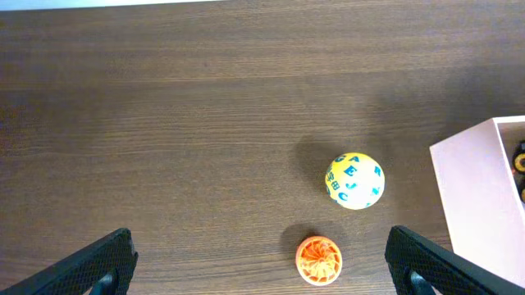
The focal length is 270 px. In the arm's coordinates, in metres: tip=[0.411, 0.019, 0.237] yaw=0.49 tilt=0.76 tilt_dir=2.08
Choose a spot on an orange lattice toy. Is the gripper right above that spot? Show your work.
Orange lattice toy: at (317, 256)
Spot straight below the gripper: (266, 235)
Gap right in the image ≈ 0.059 m
Gap up in the image ≈ -0.021 m
Image right, in the arm's axes = (cos(yaw), sin(yaw)) = (cos(0.49), sin(0.49)) = (0.882, 0.471)
Image up, in the arm's axes = (-sin(yaw), cos(yaw)) = (-0.471, 0.882)
Move = gap right * image right + gap up * image up = 0.059 * (0.882, 0.471) + (-0.021) * (-0.471, 0.882) = (0.062, 0.009) m
New position = tip + move = (0.411, 0.019) + (0.062, 0.009) = (0.473, 0.028) m
Distance to move = sqrt(0.062^2 + 0.009^2) = 0.063 m
Lined up (within 0.02 m)? 0.063 >= 0.02, so no
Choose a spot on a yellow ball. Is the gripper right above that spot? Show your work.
Yellow ball: at (354, 179)
Spot straight below the gripper: (266, 235)
Gap right in the image ≈ 0.096 m
Gap up in the image ≈ 0.061 m
Image right, in the arm's axes = (cos(yaw), sin(yaw)) = (cos(0.49), sin(0.49)) = (0.882, 0.471)
Image up, in the arm's axes = (-sin(yaw), cos(yaw)) = (-0.471, 0.882)
Move = gap right * image right + gap up * image up = 0.096 * (0.882, 0.471) + 0.061 * (-0.471, 0.882) = (0.056, 0.099) m
New position = tip + move = (0.411, 0.019) + (0.056, 0.099) = (0.467, 0.118) m
Distance to move = sqrt(0.056^2 + 0.099^2) = 0.114 m
Lined up (within 0.02 m)? 0.114 >= 0.02, so no
